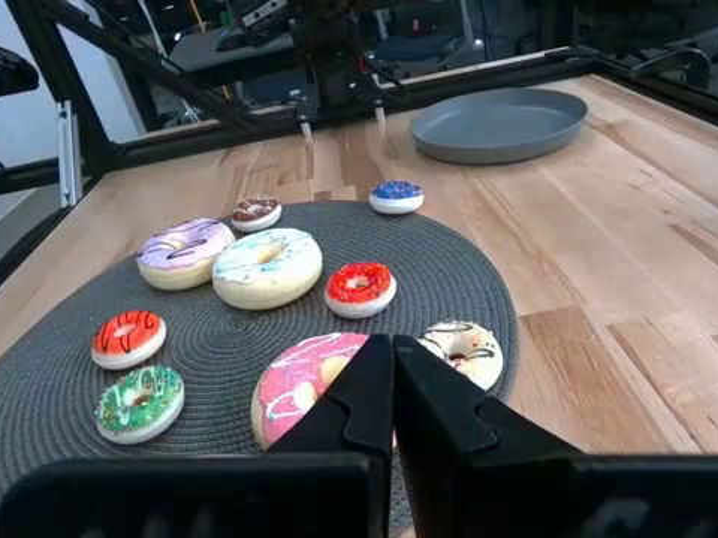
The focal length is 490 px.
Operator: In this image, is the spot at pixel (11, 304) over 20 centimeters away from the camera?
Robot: yep
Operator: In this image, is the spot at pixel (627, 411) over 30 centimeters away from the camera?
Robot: nope
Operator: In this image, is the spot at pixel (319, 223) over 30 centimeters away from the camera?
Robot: yep
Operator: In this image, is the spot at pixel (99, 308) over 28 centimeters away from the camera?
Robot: yep
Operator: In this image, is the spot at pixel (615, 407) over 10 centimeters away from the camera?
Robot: yep
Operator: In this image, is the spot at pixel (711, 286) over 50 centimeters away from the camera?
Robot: nope
